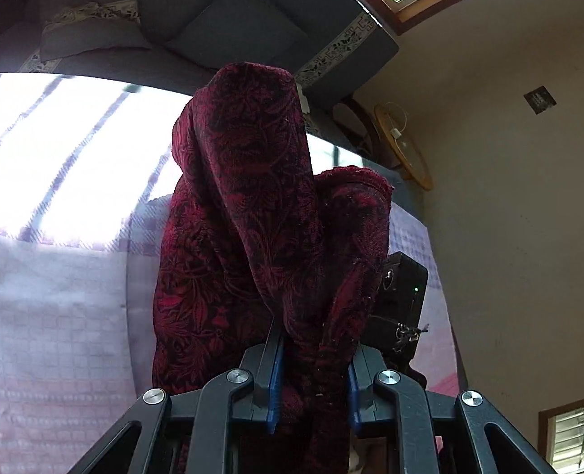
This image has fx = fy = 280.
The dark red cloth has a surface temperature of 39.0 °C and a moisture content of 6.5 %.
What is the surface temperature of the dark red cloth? The surface temperature of the dark red cloth is 39.0 °C.
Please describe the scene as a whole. A gripper with dark jaws holds a dark red patterned cloth in an indoor setting. Behind it is a pale covered surface crossed by bright light and striped shadows, with dark grey cushioned seating beyond. A plain beige wall occupies the right side of the view.
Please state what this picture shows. The picture shows a gripper holding a dark red, floral-patterned piece of cloth above a pale, fabric-covered surface.
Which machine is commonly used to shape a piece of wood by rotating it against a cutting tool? A lathe
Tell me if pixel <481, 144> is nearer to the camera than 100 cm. no
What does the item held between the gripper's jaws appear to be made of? Patterned fabric
